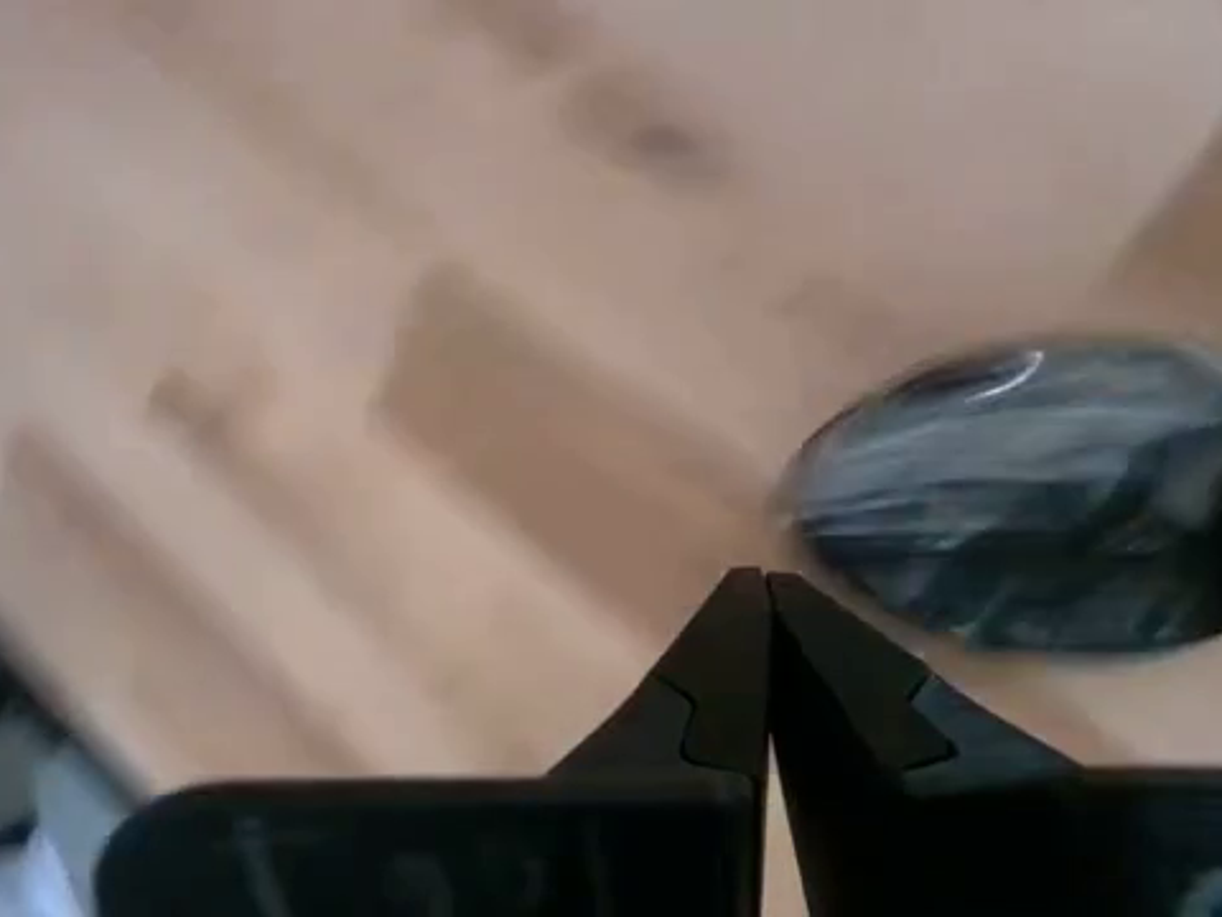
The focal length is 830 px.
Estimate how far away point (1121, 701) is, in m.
0.125
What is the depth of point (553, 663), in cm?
17.4
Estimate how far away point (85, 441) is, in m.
0.229
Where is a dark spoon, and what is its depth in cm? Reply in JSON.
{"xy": [1062, 497], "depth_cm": 11.4}
